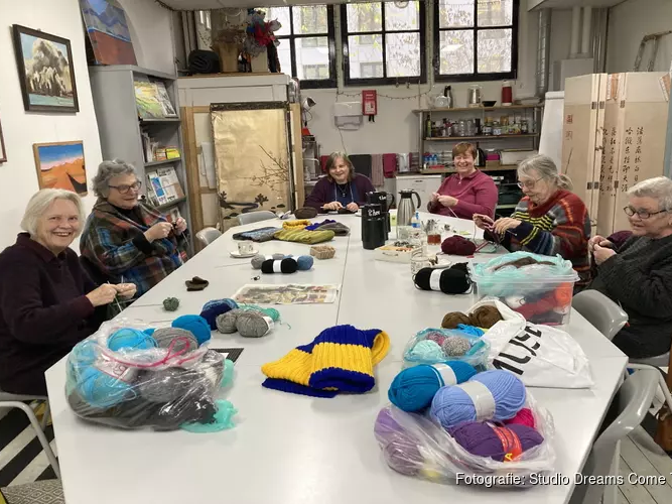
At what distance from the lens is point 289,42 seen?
7.03 meters

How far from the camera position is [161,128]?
5.50m

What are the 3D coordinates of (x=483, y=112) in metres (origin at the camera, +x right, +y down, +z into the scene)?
(1.93, -1.83, 7.08)

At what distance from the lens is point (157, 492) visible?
1043 mm

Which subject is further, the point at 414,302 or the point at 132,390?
the point at 414,302

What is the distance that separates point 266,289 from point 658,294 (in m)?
1.55

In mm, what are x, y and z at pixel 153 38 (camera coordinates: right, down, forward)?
(-1816, -2122, 5376)

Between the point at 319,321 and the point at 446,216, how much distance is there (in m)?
2.46

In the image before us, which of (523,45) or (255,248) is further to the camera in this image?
(523,45)

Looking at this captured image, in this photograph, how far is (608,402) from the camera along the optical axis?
1.30 metres

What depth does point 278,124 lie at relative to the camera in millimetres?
5554

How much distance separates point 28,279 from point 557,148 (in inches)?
233

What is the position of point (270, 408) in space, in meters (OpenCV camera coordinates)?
(-0.16, 0.39, 1.33)

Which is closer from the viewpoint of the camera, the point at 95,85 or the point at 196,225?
the point at 95,85

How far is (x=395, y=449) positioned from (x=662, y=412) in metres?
1.82

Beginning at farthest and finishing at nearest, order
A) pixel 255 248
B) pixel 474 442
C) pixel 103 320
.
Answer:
pixel 255 248, pixel 103 320, pixel 474 442

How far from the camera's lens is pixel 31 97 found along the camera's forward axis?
3245 mm

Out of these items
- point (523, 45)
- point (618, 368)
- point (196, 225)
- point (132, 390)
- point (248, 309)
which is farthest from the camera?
point (523, 45)

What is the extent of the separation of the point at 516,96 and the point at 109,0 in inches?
194

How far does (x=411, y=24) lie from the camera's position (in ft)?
22.8

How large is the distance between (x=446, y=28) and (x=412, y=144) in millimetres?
1517

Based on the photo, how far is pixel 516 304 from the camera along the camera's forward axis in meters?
1.72

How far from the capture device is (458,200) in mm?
4187
